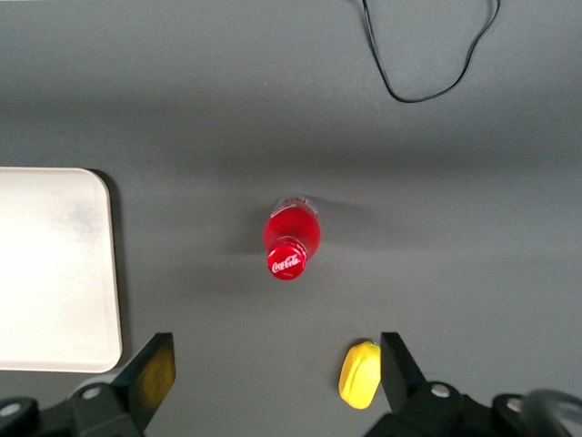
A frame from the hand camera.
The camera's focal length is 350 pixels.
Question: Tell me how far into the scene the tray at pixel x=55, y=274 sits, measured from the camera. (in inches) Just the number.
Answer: 17.3

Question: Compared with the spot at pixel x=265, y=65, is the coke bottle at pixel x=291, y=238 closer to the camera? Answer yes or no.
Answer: yes

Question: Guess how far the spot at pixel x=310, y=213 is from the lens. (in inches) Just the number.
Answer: 12.8

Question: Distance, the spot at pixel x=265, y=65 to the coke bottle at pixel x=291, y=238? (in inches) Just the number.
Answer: 9.2

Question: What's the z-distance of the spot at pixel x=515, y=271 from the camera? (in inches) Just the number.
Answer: 16.6

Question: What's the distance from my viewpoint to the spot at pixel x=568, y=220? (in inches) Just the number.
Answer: 16.1

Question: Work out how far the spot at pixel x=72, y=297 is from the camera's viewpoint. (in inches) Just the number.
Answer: 17.5

